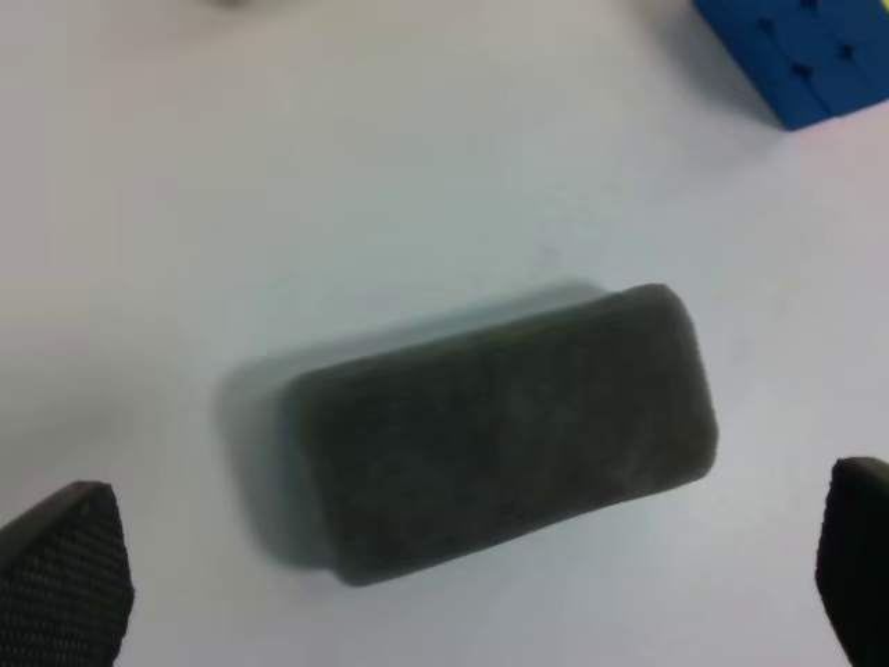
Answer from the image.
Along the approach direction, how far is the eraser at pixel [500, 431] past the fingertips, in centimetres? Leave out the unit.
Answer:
9
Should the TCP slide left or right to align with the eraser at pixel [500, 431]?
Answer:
right
